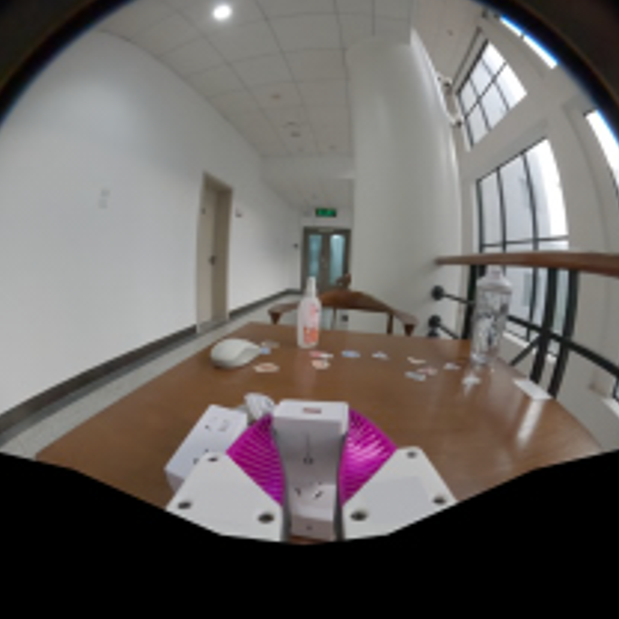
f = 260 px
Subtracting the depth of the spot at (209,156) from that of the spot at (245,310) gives 1.81 m.
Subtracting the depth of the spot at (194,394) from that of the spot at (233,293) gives 3.81 m.
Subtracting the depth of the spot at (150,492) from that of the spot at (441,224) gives 1.31 m.
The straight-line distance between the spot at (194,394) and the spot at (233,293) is 3.98 m.
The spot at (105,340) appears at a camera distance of 1.63 m.
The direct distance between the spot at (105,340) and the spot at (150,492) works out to 2.15 m.
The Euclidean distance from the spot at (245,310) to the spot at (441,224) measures 3.86 m.
